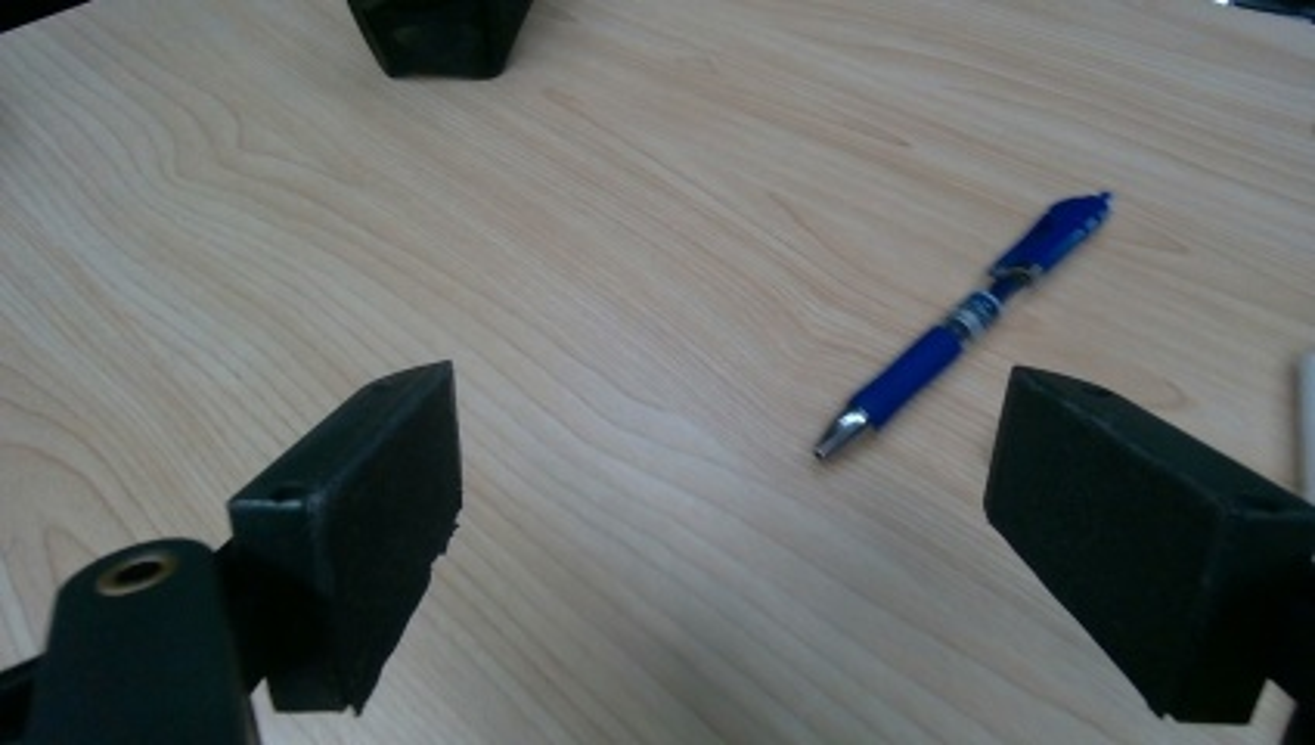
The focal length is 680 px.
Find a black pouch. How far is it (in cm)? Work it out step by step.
Location: (441, 32)
Edges: (364, 40), (516, 40)
Size in pixels = 516 - 364 = 152 px
Physical size ≈ 6.5 cm
Depth = focal length * physical size / size in pixels = 680 * 6.5 / 152 = 29.1 cm
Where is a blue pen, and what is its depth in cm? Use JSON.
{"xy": [969, 318], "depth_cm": 19.1}
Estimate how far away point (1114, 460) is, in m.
0.073
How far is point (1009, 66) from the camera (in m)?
0.292
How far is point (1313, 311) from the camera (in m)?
0.201
